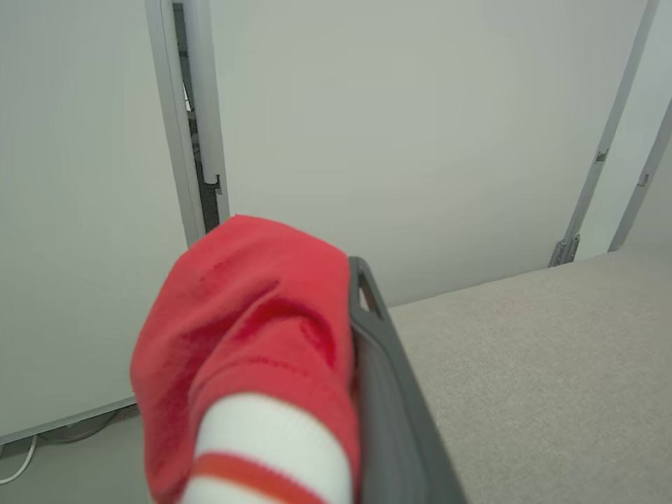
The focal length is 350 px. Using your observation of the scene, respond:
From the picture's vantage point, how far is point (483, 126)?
71.0cm

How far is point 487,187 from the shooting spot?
0.806 m

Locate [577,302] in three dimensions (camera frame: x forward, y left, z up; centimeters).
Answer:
(50.1, -36.6, -7.6)

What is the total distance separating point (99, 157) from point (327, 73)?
35.4 centimetres

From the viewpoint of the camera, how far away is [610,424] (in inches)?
12.75

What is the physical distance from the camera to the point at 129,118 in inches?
18.25

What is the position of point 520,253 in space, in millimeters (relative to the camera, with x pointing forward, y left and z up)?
(1016, -557, -3)

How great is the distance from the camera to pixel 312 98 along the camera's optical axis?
1.787ft

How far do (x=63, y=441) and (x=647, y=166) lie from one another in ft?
4.773

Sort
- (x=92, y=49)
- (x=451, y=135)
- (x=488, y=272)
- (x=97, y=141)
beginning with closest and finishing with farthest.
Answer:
(x=92, y=49) < (x=97, y=141) < (x=451, y=135) < (x=488, y=272)

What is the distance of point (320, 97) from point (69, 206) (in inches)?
15.88

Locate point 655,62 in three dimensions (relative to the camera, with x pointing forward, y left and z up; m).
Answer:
(0.726, -0.737, 0.437)

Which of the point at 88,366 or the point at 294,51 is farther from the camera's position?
the point at 88,366

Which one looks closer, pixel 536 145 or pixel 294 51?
pixel 294 51

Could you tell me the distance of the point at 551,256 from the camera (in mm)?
1098

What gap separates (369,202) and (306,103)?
0.754ft

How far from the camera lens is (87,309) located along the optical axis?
56.0 cm

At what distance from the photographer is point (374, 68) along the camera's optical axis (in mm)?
559

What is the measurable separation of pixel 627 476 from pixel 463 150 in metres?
0.604

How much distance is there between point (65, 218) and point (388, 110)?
1.758 ft

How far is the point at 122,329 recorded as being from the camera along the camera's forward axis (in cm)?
60.4

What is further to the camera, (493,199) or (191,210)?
(493,199)

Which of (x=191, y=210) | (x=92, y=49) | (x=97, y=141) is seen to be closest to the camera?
(x=92, y=49)
